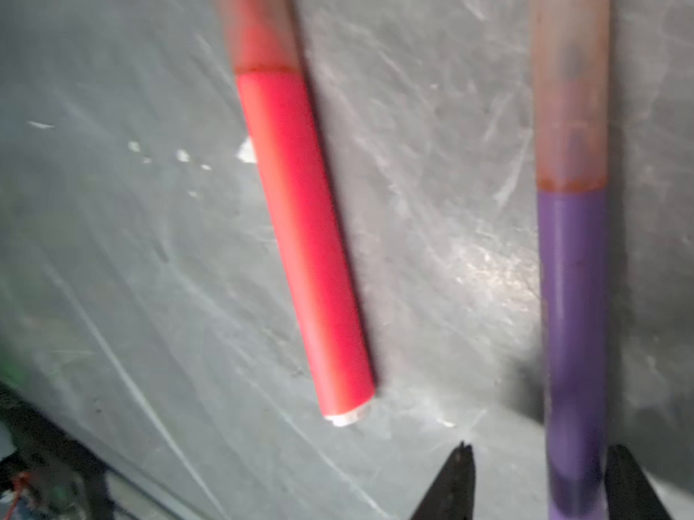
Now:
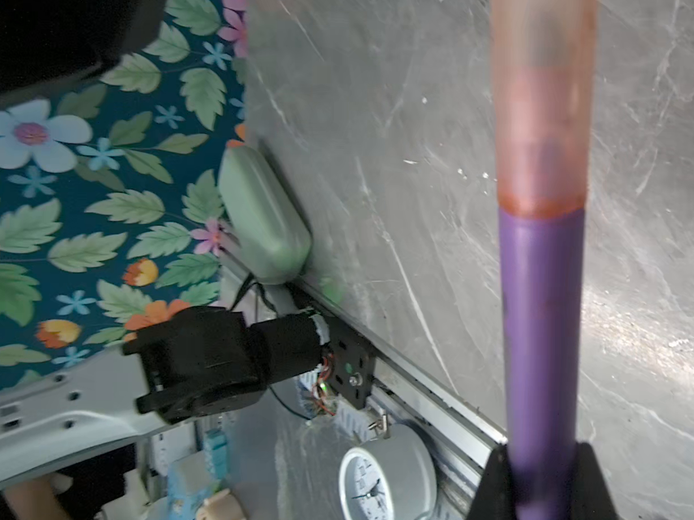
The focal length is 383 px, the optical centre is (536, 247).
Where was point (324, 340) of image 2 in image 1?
[1, 454]
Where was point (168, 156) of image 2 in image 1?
out of view
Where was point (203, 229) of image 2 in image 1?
out of view
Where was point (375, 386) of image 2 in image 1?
[118, 513]
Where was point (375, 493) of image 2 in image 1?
out of view
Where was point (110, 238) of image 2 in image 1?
out of view
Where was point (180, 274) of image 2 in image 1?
out of view
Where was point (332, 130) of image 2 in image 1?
out of view
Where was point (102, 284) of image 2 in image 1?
out of view
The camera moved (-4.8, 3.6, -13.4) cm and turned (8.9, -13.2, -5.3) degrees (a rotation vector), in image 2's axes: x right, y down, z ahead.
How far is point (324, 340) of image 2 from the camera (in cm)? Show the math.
In image 1: (1, 454)
Lens distortion: small, but non-square pixels can throw off triangulation
Depth ≈ 42.2 cm
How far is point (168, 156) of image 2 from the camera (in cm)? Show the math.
In image 1: out of view, so can't triangulate
Depth ≈ 53.7 cm
